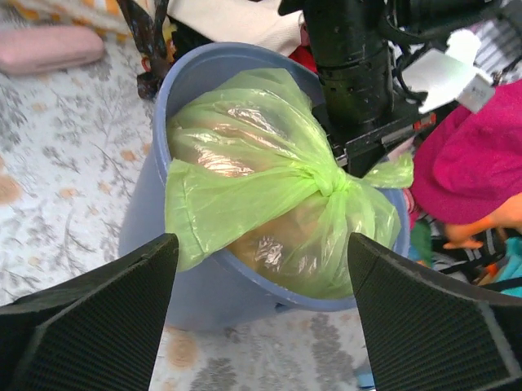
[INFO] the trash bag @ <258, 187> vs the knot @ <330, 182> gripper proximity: the trash bag
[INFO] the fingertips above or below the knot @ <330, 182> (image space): below
